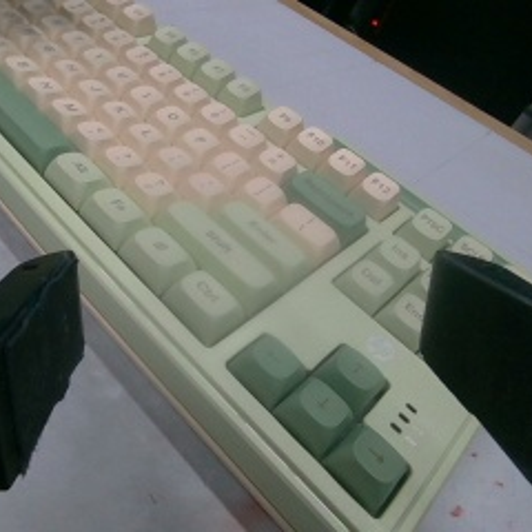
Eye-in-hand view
object width one of the arrow keys ... 17 mm.
